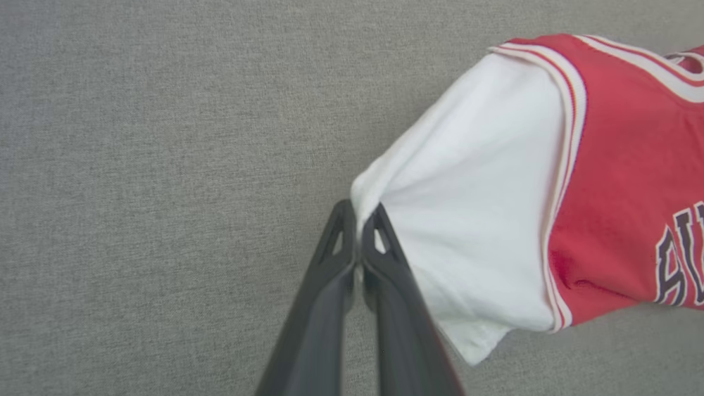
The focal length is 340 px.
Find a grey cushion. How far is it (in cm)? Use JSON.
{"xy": [156, 93], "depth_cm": 20.2}
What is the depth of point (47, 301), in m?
0.16
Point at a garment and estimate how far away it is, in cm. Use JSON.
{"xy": [585, 186], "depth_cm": 18.4}
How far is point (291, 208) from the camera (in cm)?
19.6
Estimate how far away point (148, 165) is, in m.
0.19
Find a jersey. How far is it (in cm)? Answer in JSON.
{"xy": [672, 210], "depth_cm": 19.6}
